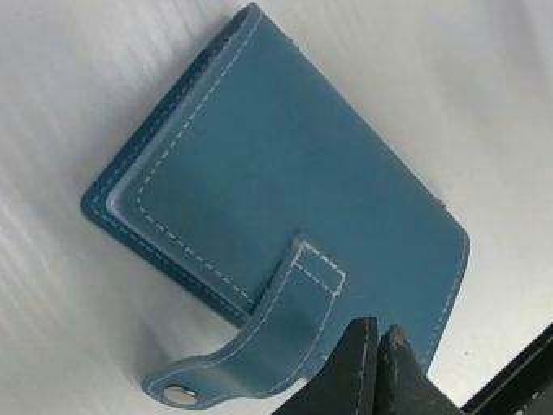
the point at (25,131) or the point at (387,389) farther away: the point at (25,131)
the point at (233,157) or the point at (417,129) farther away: the point at (417,129)
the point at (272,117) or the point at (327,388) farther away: the point at (272,117)
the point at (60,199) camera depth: 18.0 cm
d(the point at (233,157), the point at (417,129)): 7.9 cm
